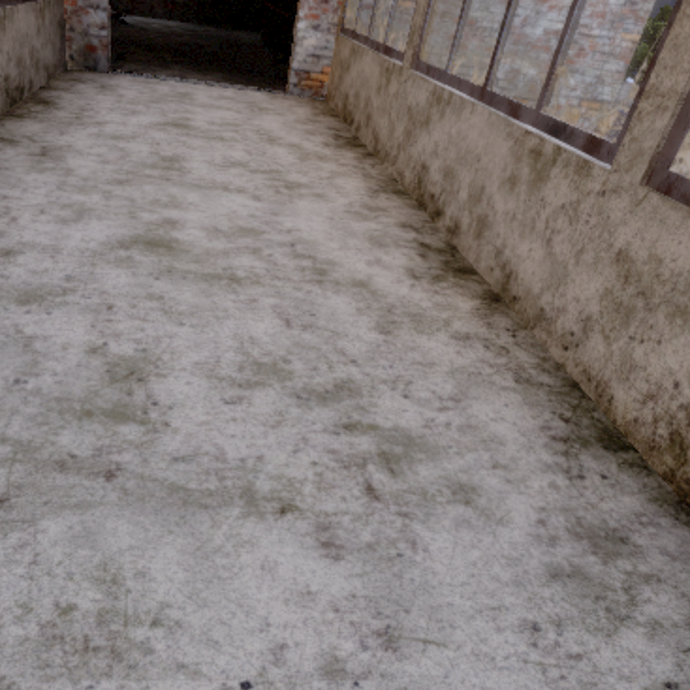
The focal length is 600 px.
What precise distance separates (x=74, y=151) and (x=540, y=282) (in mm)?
3511

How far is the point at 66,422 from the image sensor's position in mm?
1850

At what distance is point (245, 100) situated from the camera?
24.5 feet

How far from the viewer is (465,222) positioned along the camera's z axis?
3.95 meters

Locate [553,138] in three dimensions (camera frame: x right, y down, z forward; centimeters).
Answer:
(100, -102, 323)

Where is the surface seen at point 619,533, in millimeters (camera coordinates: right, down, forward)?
(826, 586, 1982)

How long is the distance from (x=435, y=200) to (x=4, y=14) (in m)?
4.08

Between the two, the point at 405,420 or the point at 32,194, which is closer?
the point at 405,420

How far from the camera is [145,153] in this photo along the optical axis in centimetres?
473

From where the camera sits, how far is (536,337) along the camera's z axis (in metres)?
3.10

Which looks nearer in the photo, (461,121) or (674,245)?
(674,245)

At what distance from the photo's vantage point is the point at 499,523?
6.22ft

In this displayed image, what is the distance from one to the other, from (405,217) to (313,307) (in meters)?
1.76

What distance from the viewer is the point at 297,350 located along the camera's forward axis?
8.33 feet

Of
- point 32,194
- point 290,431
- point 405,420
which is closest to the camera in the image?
point 290,431

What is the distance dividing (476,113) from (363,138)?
103 inches

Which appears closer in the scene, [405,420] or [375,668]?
[375,668]

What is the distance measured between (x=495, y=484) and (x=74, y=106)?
564cm

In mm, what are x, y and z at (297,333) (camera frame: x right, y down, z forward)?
(-223, -45, 2664)

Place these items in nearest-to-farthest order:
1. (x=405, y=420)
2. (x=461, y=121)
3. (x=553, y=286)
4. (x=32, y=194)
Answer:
(x=405, y=420) → (x=553, y=286) → (x=32, y=194) → (x=461, y=121)

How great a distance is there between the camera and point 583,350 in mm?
2754

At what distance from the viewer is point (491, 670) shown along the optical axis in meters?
1.45

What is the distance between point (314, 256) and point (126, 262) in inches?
42.0
